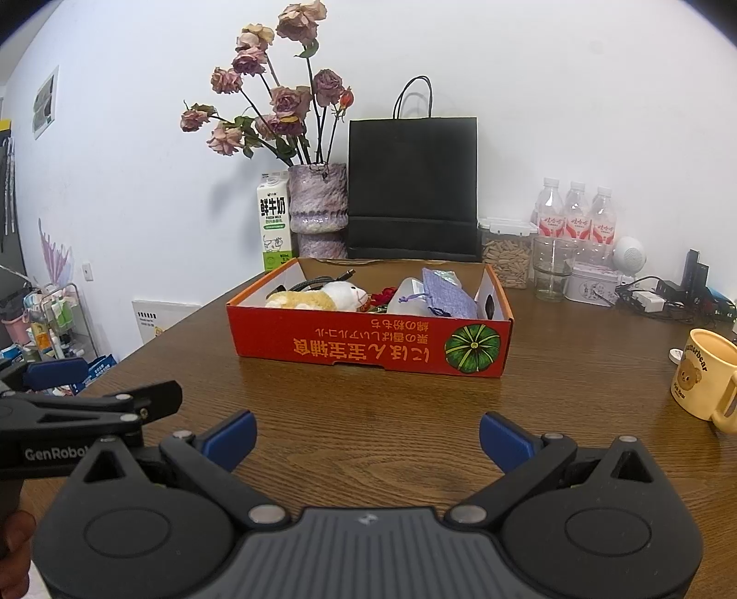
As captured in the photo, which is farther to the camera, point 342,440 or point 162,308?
point 162,308

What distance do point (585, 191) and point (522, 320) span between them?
1.218ft

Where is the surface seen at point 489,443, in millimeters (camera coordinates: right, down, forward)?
(47, 43, 123)

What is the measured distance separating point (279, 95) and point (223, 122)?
0.454 ft

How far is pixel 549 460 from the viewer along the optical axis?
0.239 feet

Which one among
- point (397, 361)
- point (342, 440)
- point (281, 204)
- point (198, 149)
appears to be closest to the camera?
point (342, 440)

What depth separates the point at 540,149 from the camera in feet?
1.916

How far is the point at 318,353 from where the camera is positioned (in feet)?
1.290

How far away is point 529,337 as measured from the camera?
0.448m

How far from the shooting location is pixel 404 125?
22.08 inches

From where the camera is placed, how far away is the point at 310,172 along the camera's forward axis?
0.630 m

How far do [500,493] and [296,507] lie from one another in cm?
20.3

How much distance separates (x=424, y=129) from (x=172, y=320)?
105.0 centimetres

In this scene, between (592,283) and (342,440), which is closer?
(342,440)

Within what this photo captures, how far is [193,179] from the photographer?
0.854m

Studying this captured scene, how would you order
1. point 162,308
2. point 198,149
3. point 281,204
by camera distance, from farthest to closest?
point 162,308 → point 198,149 → point 281,204

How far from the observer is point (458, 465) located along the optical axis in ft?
0.839

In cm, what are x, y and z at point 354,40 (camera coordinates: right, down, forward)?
(-3.5, -67.5, 57.5)

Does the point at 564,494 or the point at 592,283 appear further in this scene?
the point at 592,283

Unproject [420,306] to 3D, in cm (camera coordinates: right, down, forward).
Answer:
(5.7, -3.0, 38.5)

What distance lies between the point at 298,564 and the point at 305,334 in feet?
1.139

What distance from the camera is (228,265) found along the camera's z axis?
0.946 m

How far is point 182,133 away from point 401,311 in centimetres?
93.2
